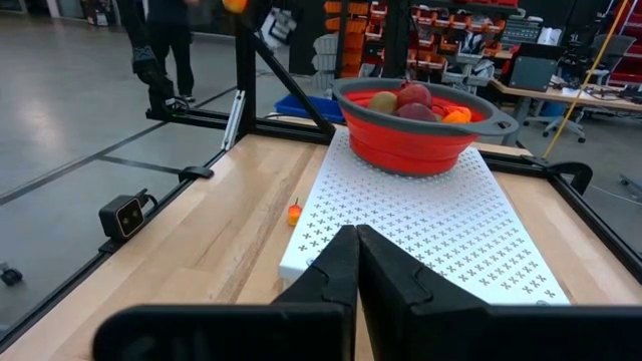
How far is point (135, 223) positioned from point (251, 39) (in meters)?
0.477

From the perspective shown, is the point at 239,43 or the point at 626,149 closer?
the point at 239,43

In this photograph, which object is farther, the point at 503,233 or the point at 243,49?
the point at 243,49

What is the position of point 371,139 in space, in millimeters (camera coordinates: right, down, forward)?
(54, -50, 364)

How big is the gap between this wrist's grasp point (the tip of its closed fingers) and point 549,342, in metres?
0.076

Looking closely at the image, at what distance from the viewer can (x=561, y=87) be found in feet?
7.612

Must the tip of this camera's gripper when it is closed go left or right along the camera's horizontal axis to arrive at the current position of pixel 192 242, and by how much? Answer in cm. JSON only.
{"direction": "left", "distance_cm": 19.7}

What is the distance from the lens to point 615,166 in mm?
3384

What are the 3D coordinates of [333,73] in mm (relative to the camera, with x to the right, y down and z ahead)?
(96, -1052, 3082)

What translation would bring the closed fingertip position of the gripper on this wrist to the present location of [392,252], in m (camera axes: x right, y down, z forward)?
(0.007, -0.001, -0.028)

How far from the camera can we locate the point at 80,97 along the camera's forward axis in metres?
3.606

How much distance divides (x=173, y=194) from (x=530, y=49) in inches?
96.23

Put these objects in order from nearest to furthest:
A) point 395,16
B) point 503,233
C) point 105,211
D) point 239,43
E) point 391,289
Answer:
1. point 391,289
2. point 503,233
3. point 105,211
4. point 395,16
5. point 239,43

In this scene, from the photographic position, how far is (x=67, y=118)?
10.107 ft

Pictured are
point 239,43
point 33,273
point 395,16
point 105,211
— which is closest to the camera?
point 105,211

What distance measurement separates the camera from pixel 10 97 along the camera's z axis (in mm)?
3404

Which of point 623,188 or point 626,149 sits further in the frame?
point 626,149

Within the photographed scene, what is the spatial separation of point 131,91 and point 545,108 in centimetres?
552.7

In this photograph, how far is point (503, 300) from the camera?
0.232 metres

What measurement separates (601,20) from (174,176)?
5.423 metres

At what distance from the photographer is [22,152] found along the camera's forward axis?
8.016ft

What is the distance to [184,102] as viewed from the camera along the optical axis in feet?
2.903

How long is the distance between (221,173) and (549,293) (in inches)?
21.69

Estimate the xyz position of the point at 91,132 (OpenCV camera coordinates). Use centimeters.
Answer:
(-206.0, -45.6, 285.1)

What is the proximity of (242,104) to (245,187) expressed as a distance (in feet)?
0.881

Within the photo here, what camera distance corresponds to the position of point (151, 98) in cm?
83.8

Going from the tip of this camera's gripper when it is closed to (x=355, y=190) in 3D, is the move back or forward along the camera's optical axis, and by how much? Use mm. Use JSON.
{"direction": "forward", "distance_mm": 238}
